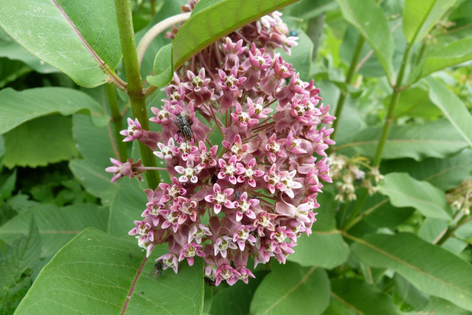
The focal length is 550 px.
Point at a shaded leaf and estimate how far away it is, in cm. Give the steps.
Pixel: (410, 141)
Edge pixels: (336, 148), (464, 139)
Size in the image = sqrt((464 - 336)^2 + (148 - 139)^2) = 128 px
Real size: about 6.6 cm
Distance from the camera = focal length * real size / size in the image = 550 * 6.6 / 128 = 28.4 cm
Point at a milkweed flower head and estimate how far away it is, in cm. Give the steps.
Pixel: (234, 157)
Edge pixels: (206, 275), (270, 15)
Size in the image = sqrt((270 - 206)^2 + (275 - 15)^2) = 268 px
Real size: about 8.9 cm
Distance from the camera = focal length * real size / size in the image = 550 * 8.9 / 268 = 18.3 cm
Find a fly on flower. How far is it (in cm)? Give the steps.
Pixel: (183, 125)
Edge pixels: (180, 111), (186, 146)
Size in the image = sqrt((186 - 180)^2 + (146 - 111)^2) = 36 px
Real size: about 1.1 cm
Distance from the camera = focal length * real size / size in the image = 550 * 1.1 / 36 = 16.8 cm
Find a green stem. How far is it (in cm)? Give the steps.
Pixel: (384, 133)
Edge pixels: (345, 230), (410, 45)
Size in the image = sqrt((410 - 345)^2 + (230 - 45)^2) = 196 px
Real size: about 9.3 cm
Distance from the camera = focal length * real size / size in the image = 550 * 9.3 / 196 = 26.1 cm
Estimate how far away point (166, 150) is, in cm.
18.0
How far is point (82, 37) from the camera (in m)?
0.19
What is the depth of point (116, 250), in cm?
18.2
